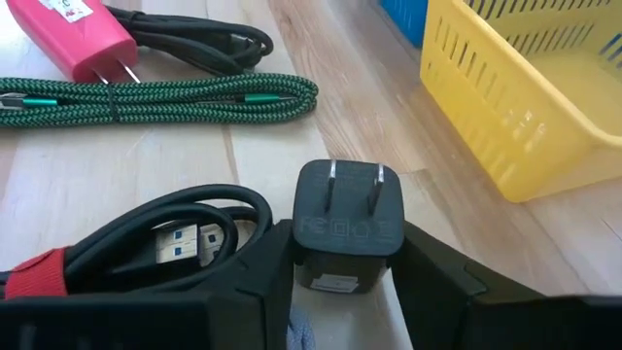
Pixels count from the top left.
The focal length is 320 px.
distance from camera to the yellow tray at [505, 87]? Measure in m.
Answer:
0.127 m.
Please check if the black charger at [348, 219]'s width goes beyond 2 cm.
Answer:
Yep.
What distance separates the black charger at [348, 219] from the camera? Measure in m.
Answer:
0.091 m.
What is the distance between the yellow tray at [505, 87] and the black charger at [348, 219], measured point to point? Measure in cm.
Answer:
9.1 cm.
